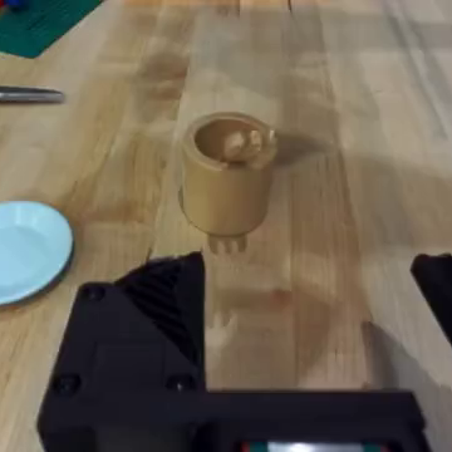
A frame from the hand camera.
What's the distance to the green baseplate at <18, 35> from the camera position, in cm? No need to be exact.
about 46 centimeters
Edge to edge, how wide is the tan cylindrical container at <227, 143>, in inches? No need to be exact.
about 2 inches
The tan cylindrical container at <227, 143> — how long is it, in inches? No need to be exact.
about 3 inches
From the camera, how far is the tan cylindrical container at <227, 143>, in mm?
about 301 millimeters
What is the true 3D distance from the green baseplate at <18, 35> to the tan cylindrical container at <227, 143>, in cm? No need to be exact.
about 30 centimeters
